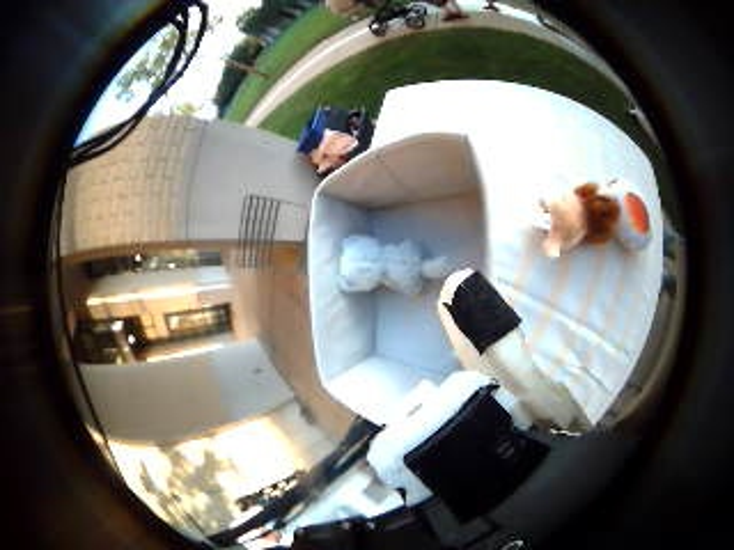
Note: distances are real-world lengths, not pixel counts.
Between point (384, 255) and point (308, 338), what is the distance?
2096mm

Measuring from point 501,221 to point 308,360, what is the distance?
8.056 ft

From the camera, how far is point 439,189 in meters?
0.239

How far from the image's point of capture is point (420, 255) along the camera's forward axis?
0.837ft

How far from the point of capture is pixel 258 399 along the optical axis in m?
2.270

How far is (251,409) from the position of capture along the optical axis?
205.7 centimetres

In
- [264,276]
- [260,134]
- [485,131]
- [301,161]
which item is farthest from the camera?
[264,276]

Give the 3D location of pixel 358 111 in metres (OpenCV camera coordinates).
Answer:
(-0.052, -1.182, 0.997)

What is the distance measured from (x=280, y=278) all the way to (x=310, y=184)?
1.588 metres

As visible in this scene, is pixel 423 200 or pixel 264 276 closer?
pixel 423 200

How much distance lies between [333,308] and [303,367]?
8.087 ft

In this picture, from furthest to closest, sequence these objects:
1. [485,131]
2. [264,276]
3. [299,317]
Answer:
[264,276]
[299,317]
[485,131]

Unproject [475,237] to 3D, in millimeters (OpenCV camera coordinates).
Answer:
(170, -51, 239)

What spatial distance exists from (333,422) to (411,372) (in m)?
2.562

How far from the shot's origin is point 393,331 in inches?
13.42

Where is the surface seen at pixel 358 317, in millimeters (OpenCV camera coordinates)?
(-14, 92, 330)

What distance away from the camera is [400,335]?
0.331m

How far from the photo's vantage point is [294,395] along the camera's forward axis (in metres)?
2.581

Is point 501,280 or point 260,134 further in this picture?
point 260,134

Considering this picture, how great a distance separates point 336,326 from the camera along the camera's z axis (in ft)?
0.965

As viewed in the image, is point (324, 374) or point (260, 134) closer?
point (324, 374)

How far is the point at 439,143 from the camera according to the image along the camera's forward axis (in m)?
0.140

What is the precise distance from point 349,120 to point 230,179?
36.80 inches
